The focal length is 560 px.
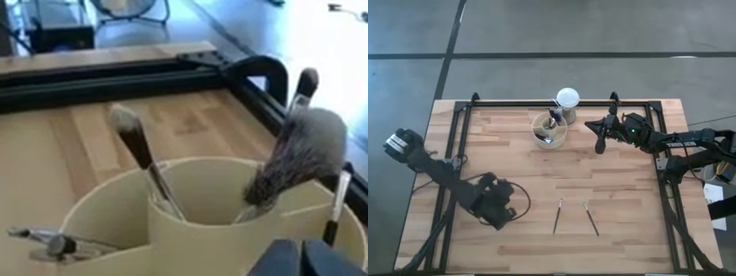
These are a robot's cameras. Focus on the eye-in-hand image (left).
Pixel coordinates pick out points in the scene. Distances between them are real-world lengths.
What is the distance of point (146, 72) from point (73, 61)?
0.11m

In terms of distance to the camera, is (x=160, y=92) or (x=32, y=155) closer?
(x=32, y=155)

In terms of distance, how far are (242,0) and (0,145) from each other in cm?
379.9

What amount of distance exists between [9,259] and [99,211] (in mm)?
128

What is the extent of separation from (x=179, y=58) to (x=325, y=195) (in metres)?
0.43

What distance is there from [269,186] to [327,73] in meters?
2.83

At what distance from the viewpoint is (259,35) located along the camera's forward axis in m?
3.48

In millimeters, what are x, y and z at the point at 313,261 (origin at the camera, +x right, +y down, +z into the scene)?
(22, 20, 91)

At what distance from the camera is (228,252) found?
9.47 inches

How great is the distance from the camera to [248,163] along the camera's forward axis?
0.929 feet

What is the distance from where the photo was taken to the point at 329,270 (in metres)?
0.09

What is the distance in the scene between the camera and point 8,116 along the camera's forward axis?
0.60 meters

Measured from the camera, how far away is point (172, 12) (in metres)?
3.85

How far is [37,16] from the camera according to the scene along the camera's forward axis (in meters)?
2.21

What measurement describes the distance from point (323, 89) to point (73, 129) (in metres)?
2.33

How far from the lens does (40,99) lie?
61.8 centimetres

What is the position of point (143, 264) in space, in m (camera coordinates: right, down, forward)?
(-0.018, 0.058, 0.261)

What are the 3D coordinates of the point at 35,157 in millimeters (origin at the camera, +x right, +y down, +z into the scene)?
(-131, 18, 528)

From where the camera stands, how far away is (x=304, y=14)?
3891 millimetres
